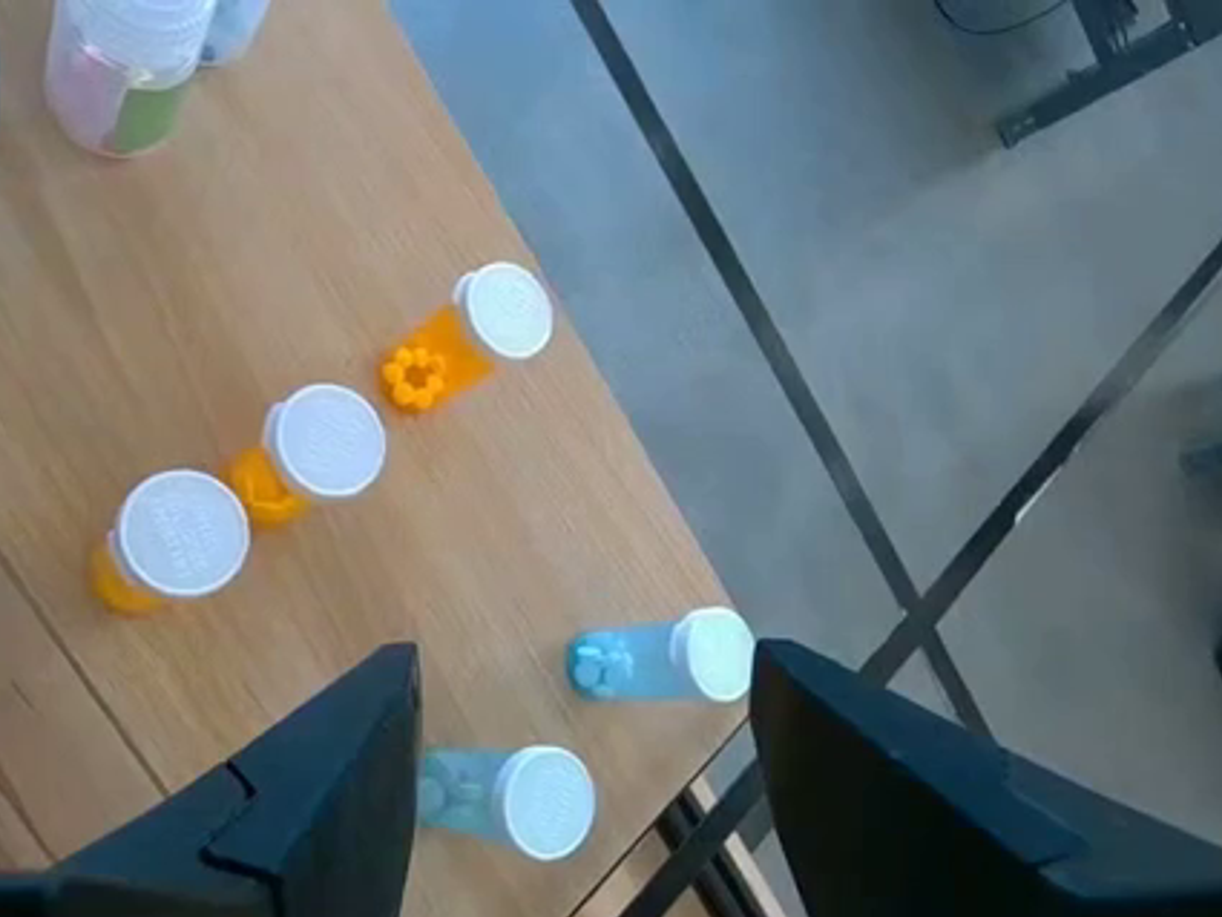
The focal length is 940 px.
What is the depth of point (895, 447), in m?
2.07
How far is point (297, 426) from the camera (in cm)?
20.6
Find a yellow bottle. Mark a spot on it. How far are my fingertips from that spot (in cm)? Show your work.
Where the fingertips would meet: at (602, 674), depth: about 10.9 cm
Yellow bottle: at (484, 332), depth: about 23.7 cm
Ahead = object depth - fingertip depth = 23.7 - 10.9 = 12.8 cm
Right of the fingertips: about -1.8 cm
Down from the fingertips: about -6.5 cm
Straight-line distance = sqrt(ahead^2 + right^2 + down^2) = sqrt(12.8^2 + (-1.8)^2 + (-6.5)^2) = 14.5 cm
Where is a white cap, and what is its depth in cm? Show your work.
Location: (185, 533)
Edges: (119, 513), (241, 554)
Size in the image = sqrt((241 - 119)^2 + (554 - 513)^2) = 129 px
Real size: about 2.5 cm
Distance from the camera = focal length * real size / size in the image = 940 * 2.5 / 129 = 18.2 cm
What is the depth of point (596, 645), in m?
0.30
